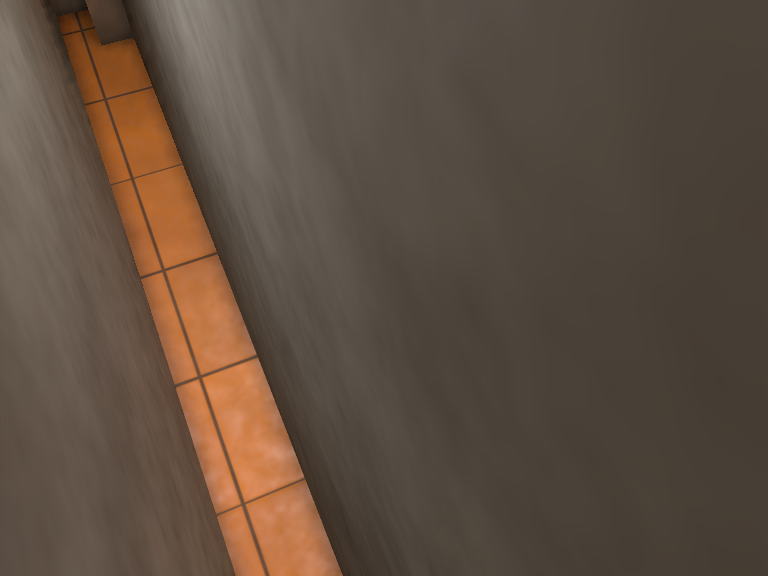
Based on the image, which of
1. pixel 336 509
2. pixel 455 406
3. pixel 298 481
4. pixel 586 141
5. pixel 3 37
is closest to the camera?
pixel 586 141

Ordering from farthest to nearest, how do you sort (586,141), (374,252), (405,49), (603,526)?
(374,252) → (405,49) → (603,526) → (586,141)

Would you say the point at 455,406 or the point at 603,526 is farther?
the point at 455,406

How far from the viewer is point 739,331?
13.8cm

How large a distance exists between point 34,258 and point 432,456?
0.38m

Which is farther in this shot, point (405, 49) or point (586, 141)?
point (405, 49)

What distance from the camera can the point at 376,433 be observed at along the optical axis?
55.0cm

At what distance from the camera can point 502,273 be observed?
9.11 inches

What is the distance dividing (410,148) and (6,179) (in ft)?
1.50

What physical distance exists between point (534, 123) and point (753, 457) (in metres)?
0.09

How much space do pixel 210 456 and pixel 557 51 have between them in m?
1.58

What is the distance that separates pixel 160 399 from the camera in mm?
1236

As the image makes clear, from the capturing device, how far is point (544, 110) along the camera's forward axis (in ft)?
0.58

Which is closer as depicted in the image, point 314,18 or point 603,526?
point 603,526

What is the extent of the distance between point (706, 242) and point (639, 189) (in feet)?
0.07

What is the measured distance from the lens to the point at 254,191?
749 mm

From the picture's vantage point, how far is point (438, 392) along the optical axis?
1.145 feet

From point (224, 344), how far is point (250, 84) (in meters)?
1.27

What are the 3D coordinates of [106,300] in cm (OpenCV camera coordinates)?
(-37.0, 1.7, 97.8)

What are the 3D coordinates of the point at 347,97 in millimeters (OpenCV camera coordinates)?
(-16, -85, 326)

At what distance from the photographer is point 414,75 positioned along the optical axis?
0.24 meters

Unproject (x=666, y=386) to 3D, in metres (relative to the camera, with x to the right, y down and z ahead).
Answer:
(0.064, 0.022, 0.166)

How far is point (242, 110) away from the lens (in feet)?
2.09
